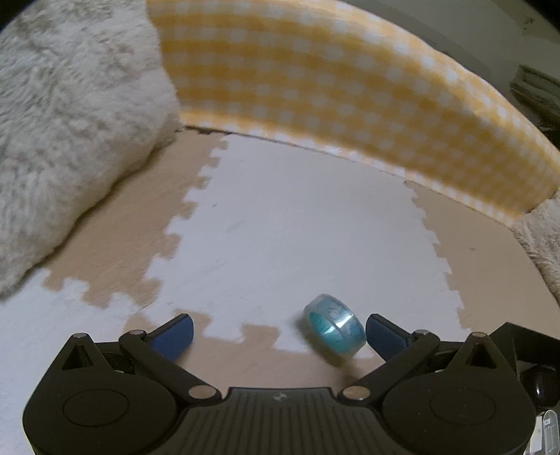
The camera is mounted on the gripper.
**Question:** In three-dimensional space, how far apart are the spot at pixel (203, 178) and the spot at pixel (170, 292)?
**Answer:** approx. 14.3 centimeters

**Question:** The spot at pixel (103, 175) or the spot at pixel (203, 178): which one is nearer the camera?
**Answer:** the spot at pixel (103, 175)

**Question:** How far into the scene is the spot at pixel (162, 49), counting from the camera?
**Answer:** approx. 24.2 centimeters

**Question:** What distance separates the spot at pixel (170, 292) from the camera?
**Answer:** approx. 17.2 centimeters

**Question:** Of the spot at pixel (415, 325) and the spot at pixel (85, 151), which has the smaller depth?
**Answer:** the spot at pixel (85, 151)

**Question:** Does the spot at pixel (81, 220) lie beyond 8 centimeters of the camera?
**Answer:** yep

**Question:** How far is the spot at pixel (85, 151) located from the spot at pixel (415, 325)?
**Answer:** approx. 30.8 centimeters

